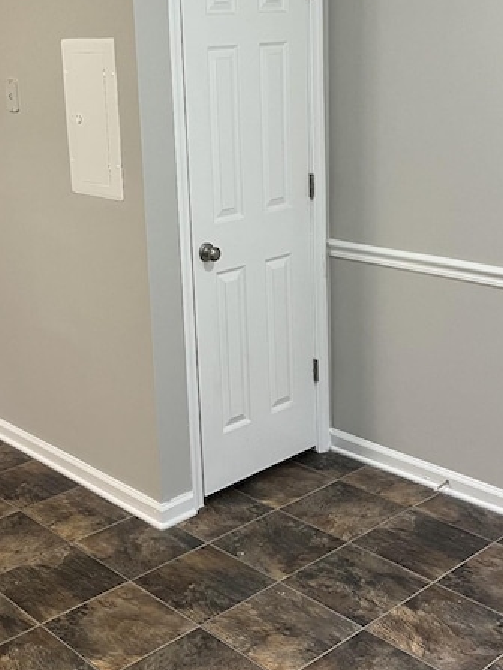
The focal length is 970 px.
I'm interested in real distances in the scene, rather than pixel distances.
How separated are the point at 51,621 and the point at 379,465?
4.71 feet

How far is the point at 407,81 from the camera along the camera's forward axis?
3290 mm

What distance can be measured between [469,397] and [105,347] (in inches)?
49.8

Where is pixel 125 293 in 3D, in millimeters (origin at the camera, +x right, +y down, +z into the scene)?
(-424, -138, 3237)

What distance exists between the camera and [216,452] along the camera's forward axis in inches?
138

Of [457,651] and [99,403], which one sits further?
[99,403]

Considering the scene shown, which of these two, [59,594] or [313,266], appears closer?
[59,594]

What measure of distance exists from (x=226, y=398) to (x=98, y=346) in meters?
0.49

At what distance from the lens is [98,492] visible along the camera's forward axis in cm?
361

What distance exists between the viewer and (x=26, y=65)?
3.33 m

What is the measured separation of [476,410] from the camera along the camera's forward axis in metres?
3.41

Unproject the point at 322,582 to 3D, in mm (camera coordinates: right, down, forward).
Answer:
(211, 743, 3048)

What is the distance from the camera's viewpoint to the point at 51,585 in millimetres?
3047

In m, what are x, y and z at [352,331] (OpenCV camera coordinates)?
(0.38, -0.02, 3.73)

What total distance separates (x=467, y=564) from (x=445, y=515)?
31 centimetres

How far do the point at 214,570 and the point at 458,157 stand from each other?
154 centimetres

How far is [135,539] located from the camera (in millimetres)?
3307

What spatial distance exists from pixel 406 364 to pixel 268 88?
1.11 meters

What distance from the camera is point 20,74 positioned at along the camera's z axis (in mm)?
3375

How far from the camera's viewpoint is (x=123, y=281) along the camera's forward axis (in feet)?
10.6
